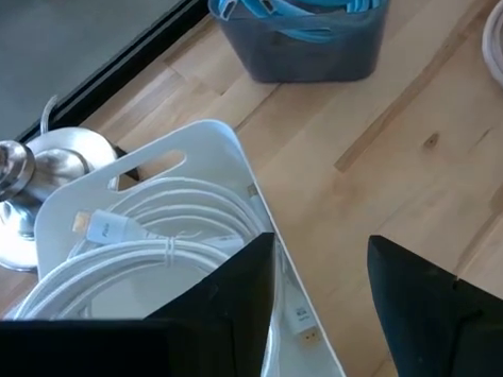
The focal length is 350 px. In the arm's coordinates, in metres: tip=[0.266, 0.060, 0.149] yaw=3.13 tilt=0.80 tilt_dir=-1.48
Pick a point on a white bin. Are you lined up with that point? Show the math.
White bin: at (213, 154)
Where the gripper would land if lowered straight down: (326, 307)
Offset right in the image ≈ -0.073 m
Offset up in the image ≈ 0.095 m
Image right, in the arm's axes = (cos(yaw), sin(yaw)) = (cos(3.13), sin(3.13)) = (-1.000, 0.012)
Image up, in the arm's axes = (-sin(yaw), cos(yaw)) = (-0.012, -1.000)
Move = offset right · image right + offset up · image up = -0.073 · (-1.000, 0.012) + 0.095 · (-0.012, -1.000) = (0.072, -0.096) m
New position = tip + move = (0.266, 0.060) + (0.072, -0.096) = (0.338, -0.036) m
Distance to move = √(0.072² + (-0.096)²) = 0.120 m
Lined up (within 0.02 m)? 0.120 ≥ 0.02, so no
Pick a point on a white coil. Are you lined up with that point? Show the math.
White coil: at (149, 250)
Where the gripper would land if lowered straight down: (326, 307)
Offset right in the image ≈ -0.102 m
Offset up in the image ≈ 0.025 m
Image right, in the arm's axes = (cos(yaw), sin(yaw)) = (cos(3.13), sin(3.13)) = (-1.000, 0.012)
Image up, in the arm's axes = (-sin(yaw), cos(yaw)) = (-0.012, -1.000)
Move = offset right · image right + offset up · image up = -0.102 · (-1.000, 0.012) + 0.025 · (-0.012, -1.000) = (0.102, -0.026) m
New position = tip + move = (0.266, 0.060) + (0.102, -0.026) = (0.368, 0.034) m
Distance to move = √(0.102² + (-0.026)²) = 0.105 m
Lined up (within 0.02 m)? 0.105 ≥ 0.02, so no
